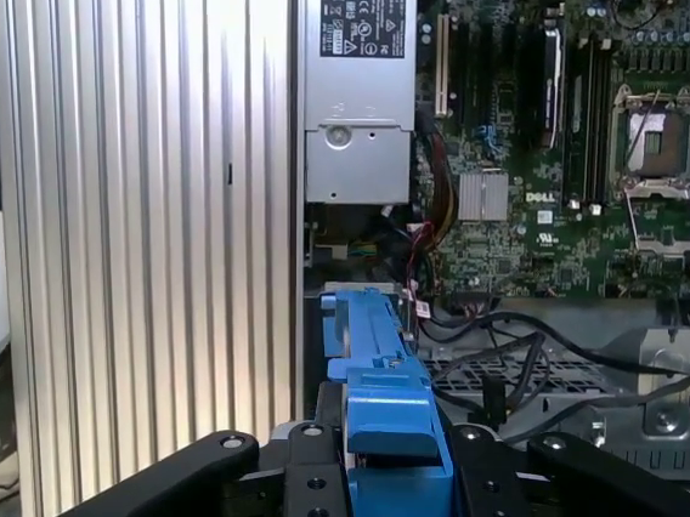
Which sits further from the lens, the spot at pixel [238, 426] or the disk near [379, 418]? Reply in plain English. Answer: I'd go with the spot at pixel [238, 426].
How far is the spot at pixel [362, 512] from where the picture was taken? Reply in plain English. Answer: The depth is 102 millimeters.
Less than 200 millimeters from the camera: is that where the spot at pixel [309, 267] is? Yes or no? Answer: No.
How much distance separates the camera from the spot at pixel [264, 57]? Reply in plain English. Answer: It's 466 millimeters away.
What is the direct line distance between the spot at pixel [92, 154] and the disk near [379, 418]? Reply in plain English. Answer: I get 467 millimeters.
